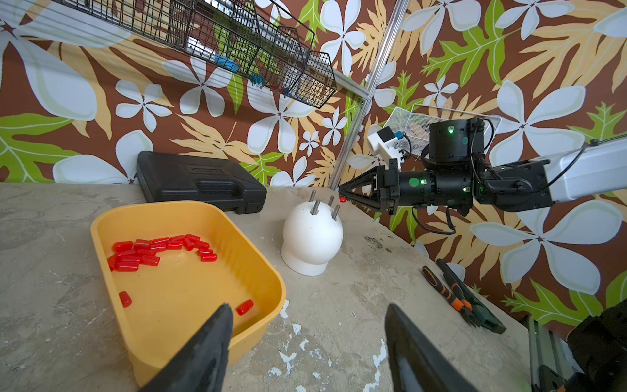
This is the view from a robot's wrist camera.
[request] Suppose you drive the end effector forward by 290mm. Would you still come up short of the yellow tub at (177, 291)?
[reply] Nope.
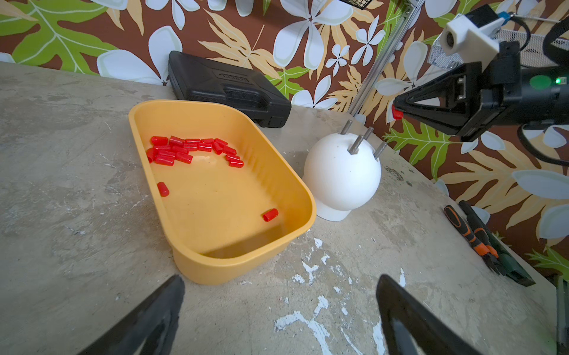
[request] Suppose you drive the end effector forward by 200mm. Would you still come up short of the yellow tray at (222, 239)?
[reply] Nope.
